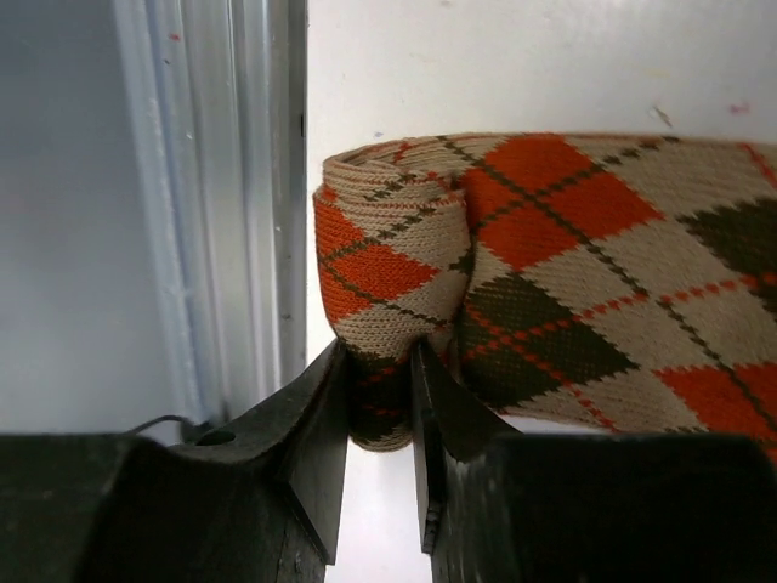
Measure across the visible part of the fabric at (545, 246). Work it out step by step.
Actual span ≈ 7.6 cm
Endpoints: (544, 418), (547, 135)
Apparent span = √((547 − 544)² + (418 − 135)²) = 283 px
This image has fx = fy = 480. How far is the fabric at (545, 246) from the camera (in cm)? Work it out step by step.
Distance = focal length × actual span / apparent span = 480 × 7.6 / 283 = 12.9 cm
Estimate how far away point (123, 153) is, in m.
0.23
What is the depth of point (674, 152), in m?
0.10
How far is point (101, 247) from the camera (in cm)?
28.6
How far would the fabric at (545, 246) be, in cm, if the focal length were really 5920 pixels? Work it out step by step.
Distance = focal length × actual span / apparent span = 5920 × 7.6 / 283 = 159.0 cm
